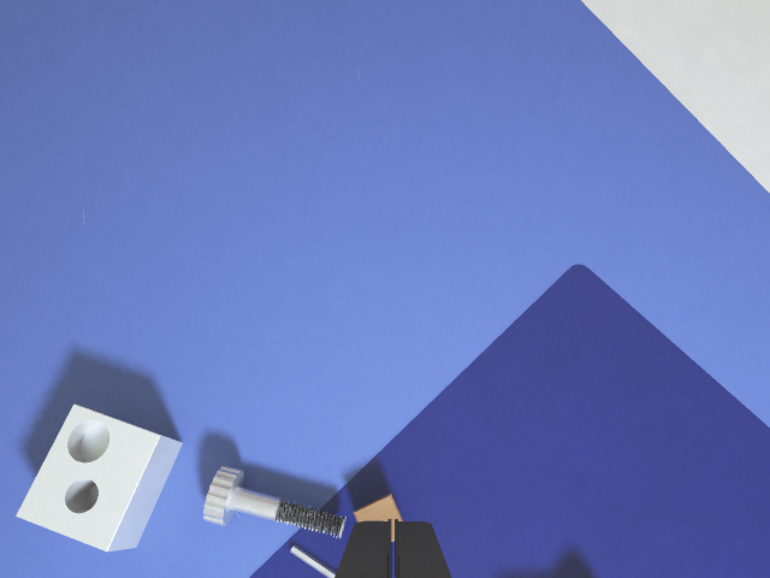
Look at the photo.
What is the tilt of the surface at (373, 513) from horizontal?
0°
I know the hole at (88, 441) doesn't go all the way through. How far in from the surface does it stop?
2 cm
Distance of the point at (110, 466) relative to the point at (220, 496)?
8 cm
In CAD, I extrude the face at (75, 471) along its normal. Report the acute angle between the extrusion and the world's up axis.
0°
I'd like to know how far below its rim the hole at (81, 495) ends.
3 cm
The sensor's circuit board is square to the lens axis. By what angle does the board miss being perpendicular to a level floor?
70°
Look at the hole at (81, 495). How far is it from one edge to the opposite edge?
2 cm
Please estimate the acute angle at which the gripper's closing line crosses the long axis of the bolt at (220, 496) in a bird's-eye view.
14°
